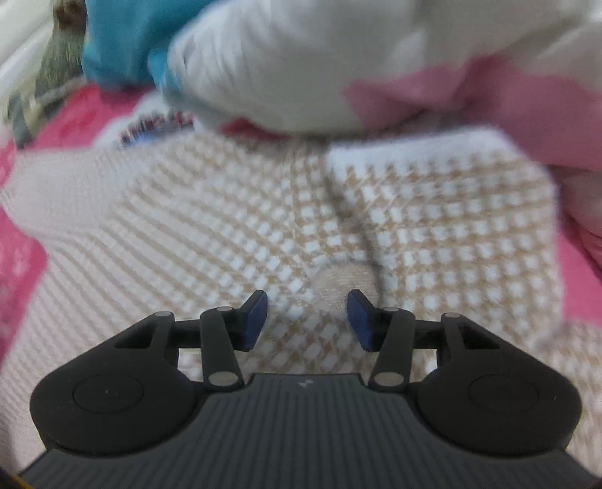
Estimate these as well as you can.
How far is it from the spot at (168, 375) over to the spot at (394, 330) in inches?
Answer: Just about 2.6 in.
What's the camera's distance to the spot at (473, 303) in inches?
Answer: I'd say 5.0 in.
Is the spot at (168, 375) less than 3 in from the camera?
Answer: Yes.
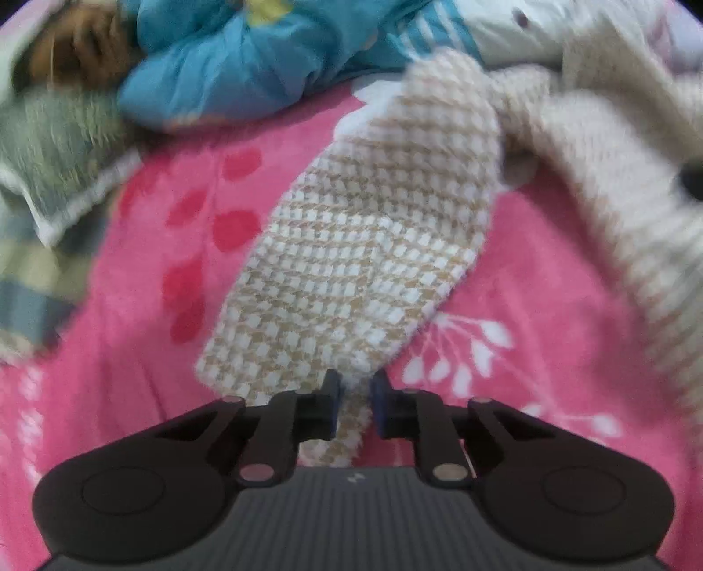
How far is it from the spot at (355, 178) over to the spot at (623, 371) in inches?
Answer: Just about 8.0 in.
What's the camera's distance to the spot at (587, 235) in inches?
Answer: I'd say 6.9 in.
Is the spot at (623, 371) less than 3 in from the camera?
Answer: No.
